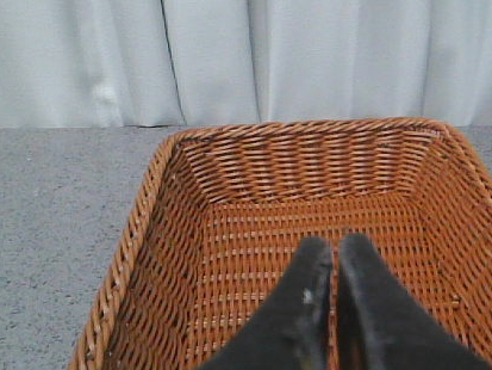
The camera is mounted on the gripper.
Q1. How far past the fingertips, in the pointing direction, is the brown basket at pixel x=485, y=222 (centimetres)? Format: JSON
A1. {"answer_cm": 24}

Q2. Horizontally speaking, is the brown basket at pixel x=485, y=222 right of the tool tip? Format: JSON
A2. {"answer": true}

